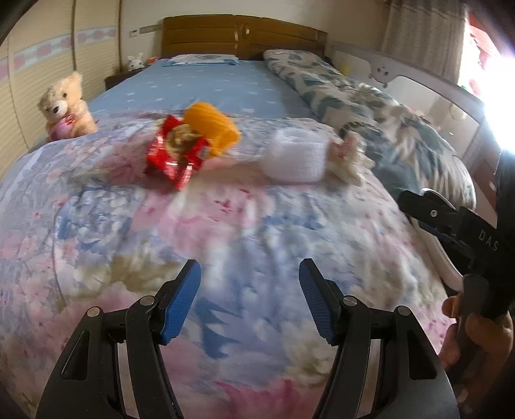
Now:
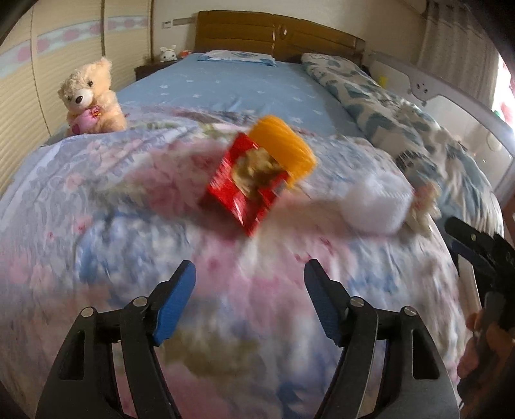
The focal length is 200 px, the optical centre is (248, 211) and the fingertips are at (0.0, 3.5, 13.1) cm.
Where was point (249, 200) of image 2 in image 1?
[179, 163]
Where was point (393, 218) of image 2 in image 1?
[307, 165]
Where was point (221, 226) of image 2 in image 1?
[160, 185]
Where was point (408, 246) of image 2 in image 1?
[337, 193]
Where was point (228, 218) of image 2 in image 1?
[164, 178]
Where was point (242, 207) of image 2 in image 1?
[172, 168]
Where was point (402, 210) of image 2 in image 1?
[318, 158]
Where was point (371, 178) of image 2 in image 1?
[279, 134]
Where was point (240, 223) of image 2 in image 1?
[170, 179]
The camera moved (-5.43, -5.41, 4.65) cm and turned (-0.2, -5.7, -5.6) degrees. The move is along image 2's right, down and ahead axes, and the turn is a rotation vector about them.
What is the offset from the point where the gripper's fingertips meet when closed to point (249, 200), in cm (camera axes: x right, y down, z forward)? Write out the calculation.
Same point in image 1: (179, 163)
Lens distortion: too large to triangulate
Estimated depth: about 17.4 cm
Right of the camera = (x - centre x) * depth / focal length = (249 - 248) * 17.4 / 200 = 0.1 cm
Down from the camera = (y - centre y) * depth / focal length = (200 - 211) * 17.4 / 200 = -1.0 cm
Offset = (right, down, depth) - fingertips = (0.1, -1.0, 17.4) - (0.0, 3.5, 13.1) = (0.1, -4.5, 4.3) cm
Would the fingertips close on that exact spot? no
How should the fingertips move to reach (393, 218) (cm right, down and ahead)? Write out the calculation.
Same point in image 1: (307, 165)
Lens distortion: too large to triangulate
Estimated depth: about 16.9 cm
Right of the camera: about 15.2 cm
Down from the camera: about 0.6 cm
Offset = (right, down, depth) - fingertips = (15.2, 0.6, 16.9) - (0.0, 3.5, 13.1) = (15.2, -2.9, 3.8) cm
Would the fingertips close on that exact spot? no
